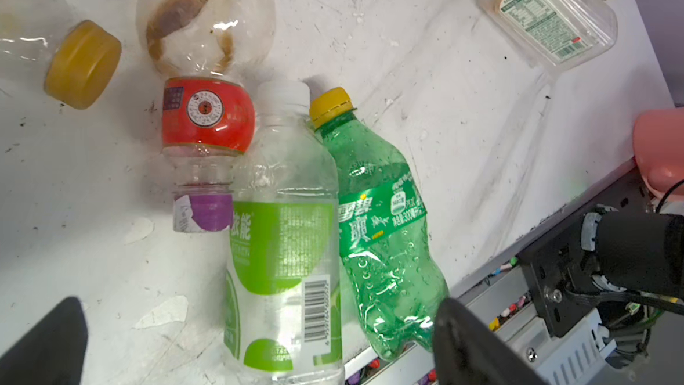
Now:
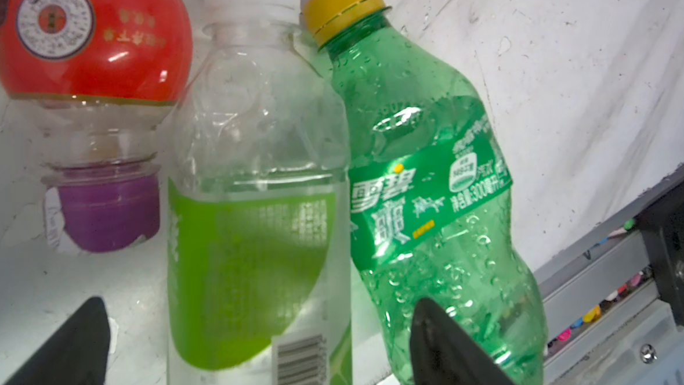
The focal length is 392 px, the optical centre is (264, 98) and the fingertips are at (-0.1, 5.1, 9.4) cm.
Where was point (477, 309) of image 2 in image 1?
[410, 286]
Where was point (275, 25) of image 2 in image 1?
[297, 115]
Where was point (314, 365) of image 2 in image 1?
[322, 297]
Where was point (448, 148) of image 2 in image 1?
[389, 187]
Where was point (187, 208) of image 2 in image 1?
[255, 207]
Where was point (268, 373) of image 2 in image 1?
[299, 298]
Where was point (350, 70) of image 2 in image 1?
[335, 142]
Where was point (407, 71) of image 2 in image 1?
[367, 144]
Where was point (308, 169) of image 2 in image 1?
[319, 190]
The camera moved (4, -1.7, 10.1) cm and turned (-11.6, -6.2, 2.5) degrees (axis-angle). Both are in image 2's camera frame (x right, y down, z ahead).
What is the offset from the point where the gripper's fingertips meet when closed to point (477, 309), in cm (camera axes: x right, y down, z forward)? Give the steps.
Match in image 1: (410, 286)
Lens distortion: small
With the camera's turn undone = (410, 286) rotated by (11.6, 6.2, -2.5) degrees = (454, 195)
Shift in y = 195 - 309 = -114 px
Pixels from centre = 195 - 98 = 97 px
Depth = (focal length × move down - pixels from centre × move ahead) / shift = (392 × (-1.7) - 97 × 10.1) / (-114) = (-666.4 - 979.7) / (-114) = -1646.1 / (-114) = 14.4 cm
Right of the camera ≈ 7.8 cm
Down from the camera ≈ 7.2 cm
Offset = (right, down, depth) - fingertips = (7.8, 7.2, 14.4) - (-0.1, 5.1, 9.4) = (7.9, 2.1, 5.0) cm
Between the fingers? no
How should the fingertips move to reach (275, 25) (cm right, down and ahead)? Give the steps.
Match in image 1: (297, 115)
Lens distortion: small
With the camera's turn undone = (297, 115) rotated by (11.6, 6.2, -2.5) degrees = (340, 32)
Shift in x = 340 - 275 = 65 px
Pixels from centre = 340 - 264 = 76 px
Depth = (focal length × move right - pixels from centre × move ahead) / shift = (392 × 4 - 76 × 10.1) / 65 = (1568 - 767.6) / 65 = 800.4 / 65 = 12.3 cm
Right of the camera ≈ 0.3 cm
Down from the camera ≈ -2.1 cm
Offset = (right, down, depth) - fingertips = (0.3, -2.1, 12.3) - (-0.1, 5.1, 9.4) = (0.4, -7.2, 2.9) cm
Between the fingers? no
